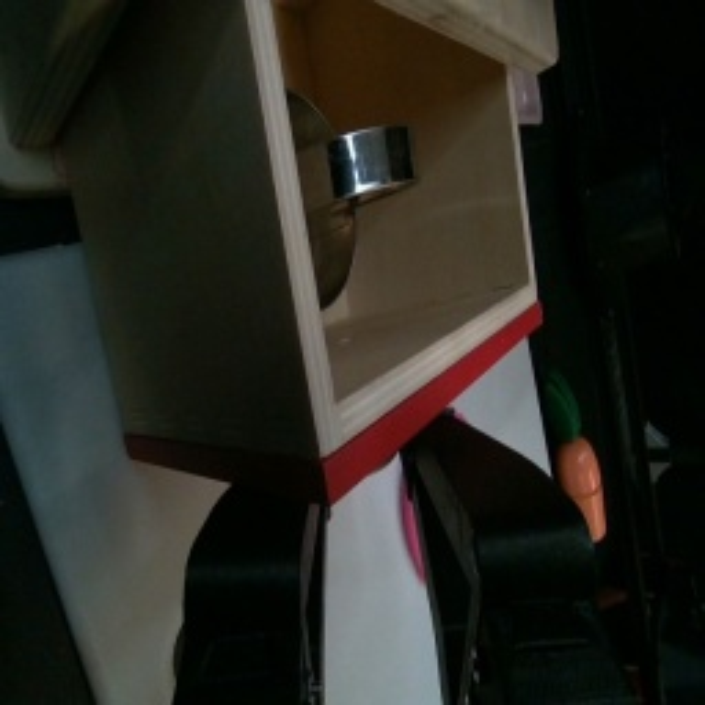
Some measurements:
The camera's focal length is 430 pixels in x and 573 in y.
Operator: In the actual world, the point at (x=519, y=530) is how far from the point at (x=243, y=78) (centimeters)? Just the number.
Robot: 7.5
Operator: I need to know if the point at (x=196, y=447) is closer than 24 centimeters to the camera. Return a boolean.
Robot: true
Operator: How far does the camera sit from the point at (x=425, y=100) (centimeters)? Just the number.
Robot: 16.4
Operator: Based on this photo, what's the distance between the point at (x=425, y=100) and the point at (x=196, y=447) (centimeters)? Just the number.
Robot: 12.6
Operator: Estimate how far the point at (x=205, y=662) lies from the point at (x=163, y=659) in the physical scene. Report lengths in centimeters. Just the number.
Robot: 10.2
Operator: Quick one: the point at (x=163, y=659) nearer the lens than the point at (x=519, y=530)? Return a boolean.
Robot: false
